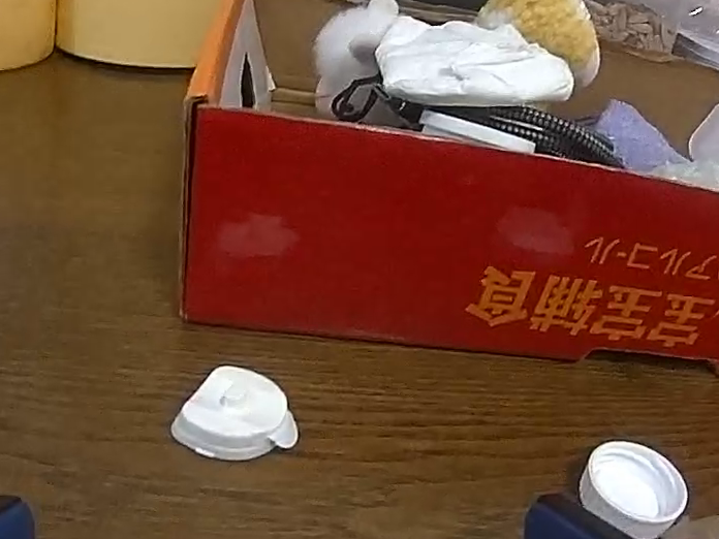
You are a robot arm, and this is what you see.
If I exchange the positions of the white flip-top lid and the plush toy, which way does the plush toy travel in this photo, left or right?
left
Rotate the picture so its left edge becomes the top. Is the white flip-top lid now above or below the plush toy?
above
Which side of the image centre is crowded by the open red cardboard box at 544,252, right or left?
right
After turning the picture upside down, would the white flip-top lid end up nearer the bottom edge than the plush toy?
no
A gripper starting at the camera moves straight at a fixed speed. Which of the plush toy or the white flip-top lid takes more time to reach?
the plush toy
